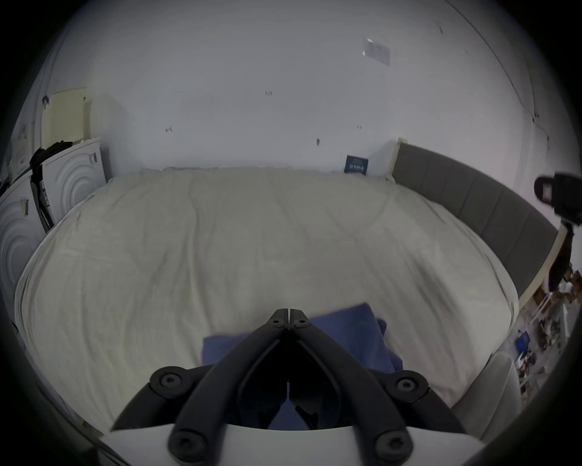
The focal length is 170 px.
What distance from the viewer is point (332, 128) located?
95.6 cm

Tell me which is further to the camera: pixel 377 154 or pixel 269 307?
pixel 377 154

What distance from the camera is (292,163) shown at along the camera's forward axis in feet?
3.49

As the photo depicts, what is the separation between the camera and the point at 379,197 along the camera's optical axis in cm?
68.9

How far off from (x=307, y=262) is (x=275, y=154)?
0.89 m

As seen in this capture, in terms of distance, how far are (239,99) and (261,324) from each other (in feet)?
3.65

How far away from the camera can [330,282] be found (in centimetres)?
29.9

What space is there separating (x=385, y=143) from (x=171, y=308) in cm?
142.9

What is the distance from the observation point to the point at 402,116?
910mm

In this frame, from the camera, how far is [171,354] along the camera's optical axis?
0.499ft

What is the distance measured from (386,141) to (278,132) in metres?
0.79

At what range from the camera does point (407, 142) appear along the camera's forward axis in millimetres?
951

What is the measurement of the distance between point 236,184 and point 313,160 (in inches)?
24.59

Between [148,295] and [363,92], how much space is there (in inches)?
54.70

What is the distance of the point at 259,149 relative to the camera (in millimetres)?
984

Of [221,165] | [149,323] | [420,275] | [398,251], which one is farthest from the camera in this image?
[221,165]

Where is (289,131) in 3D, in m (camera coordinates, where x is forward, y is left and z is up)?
(0.942, 0.014, 0.630)

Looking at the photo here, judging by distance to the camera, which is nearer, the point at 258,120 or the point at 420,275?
the point at 420,275

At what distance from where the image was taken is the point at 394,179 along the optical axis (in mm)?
1036

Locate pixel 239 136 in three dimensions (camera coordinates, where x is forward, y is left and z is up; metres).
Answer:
(0.918, 0.319, 0.598)

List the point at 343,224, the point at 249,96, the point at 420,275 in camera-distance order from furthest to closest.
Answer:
the point at 249,96 → the point at 343,224 → the point at 420,275

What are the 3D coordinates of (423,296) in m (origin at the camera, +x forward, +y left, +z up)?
(0.278, -0.277, -0.131)

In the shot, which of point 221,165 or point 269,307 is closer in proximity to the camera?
point 269,307
